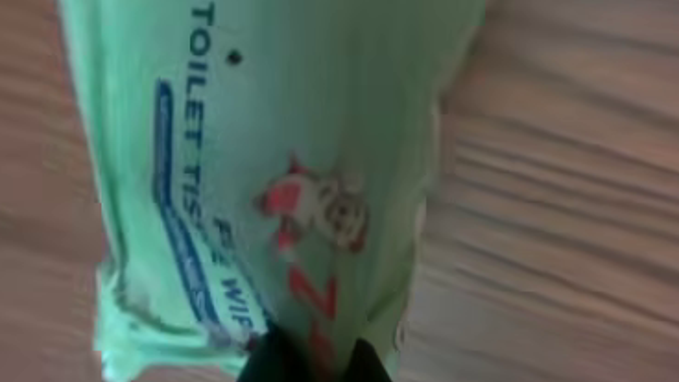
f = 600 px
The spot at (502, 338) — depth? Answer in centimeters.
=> The camera sees the spot at (502, 338) at a depth of 14.2 centimetres.
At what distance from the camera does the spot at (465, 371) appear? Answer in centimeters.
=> In this image, the depth of the spot at (465, 371) is roughly 14.8 centimetres.
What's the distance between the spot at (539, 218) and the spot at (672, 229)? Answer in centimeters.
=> The vector from the spot at (539, 218) to the spot at (672, 229) has a length of 2.7 centimetres.
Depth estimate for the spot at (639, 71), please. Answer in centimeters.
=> In this image, the depth of the spot at (639, 71) is roughly 11.0 centimetres.
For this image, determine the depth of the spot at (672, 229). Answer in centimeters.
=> The spot at (672, 229) is at a depth of 12.4 centimetres.
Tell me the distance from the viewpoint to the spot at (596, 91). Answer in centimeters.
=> The scene depth at the spot at (596, 91) is 11.3 centimetres.
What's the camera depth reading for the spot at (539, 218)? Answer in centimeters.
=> The z-distance from the camera to the spot at (539, 218) is 12.7 centimetres.
